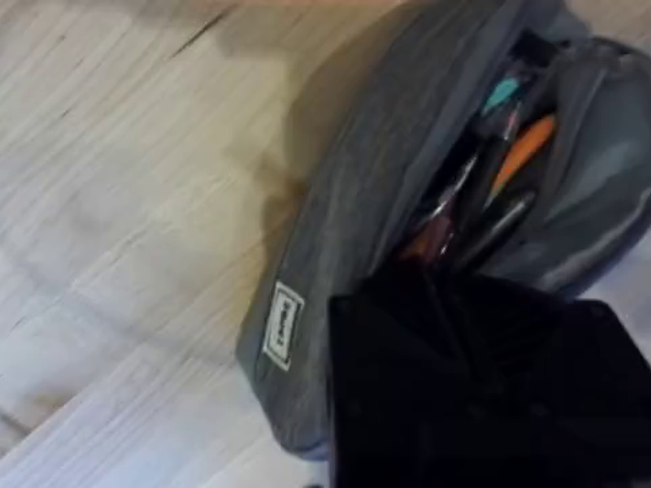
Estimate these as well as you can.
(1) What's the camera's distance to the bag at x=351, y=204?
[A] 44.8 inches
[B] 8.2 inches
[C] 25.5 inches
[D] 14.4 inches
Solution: [B] 8.2 inches
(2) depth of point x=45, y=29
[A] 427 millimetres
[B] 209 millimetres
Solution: [B] 209 millimetres
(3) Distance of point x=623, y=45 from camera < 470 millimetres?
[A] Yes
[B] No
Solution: [A] Yes
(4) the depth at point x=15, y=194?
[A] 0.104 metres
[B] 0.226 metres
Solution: [B] 0.226 metres
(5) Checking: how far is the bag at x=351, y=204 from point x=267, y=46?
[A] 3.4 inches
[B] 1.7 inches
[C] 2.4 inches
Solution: [A] 3.4 inches
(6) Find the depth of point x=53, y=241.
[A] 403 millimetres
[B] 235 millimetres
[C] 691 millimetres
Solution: [B] 235 millimetres
